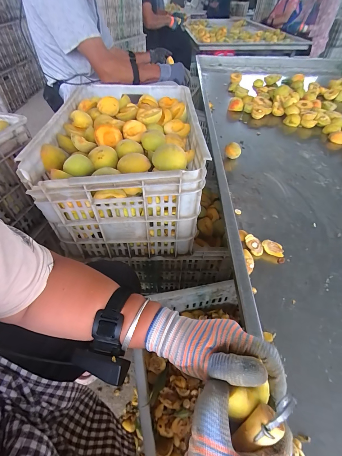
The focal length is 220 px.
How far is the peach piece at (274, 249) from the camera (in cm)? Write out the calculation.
Endpoints: (261, 244), (283, 252)
Actual size ≈ 4.9 cm
Size in the image = √((283 − 261)² + (252 − 244)²) = 23 px
Distance = focal length × actual size ÷ size in the image = 220 × 4.9 ÷ 23 = 46.9 cm
